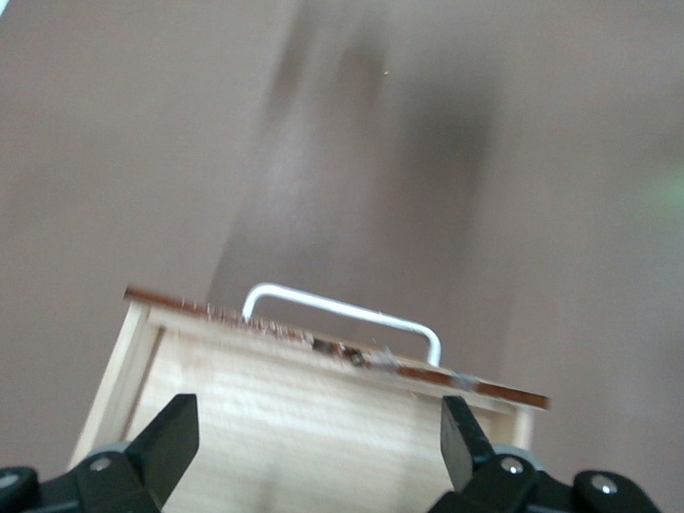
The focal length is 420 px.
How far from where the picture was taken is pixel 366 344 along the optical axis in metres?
0.489

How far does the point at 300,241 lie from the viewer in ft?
1.644

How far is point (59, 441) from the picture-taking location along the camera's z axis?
441mm

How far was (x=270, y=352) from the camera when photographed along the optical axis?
0.298m

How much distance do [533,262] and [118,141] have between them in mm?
536

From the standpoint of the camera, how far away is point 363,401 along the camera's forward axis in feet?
0.991

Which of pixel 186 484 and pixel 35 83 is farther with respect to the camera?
pixel 35 83

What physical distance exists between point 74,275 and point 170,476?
16.93 inches

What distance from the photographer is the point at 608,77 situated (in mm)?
580

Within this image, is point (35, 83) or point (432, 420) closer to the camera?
point (432, 420)

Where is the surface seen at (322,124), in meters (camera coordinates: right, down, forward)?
(-0.029, -0.174, 0.526)

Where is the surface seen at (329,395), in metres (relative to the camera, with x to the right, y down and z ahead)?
(-0.011, 0.098, 0.300)

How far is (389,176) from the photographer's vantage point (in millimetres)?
524

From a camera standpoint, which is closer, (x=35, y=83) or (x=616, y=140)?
(x=35, y=83)

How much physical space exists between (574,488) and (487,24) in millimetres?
632

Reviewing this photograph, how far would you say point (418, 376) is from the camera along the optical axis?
256 millimetres

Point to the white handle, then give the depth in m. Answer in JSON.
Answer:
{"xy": [347, 312], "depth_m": 0.493}

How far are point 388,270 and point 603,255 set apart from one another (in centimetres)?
28.5
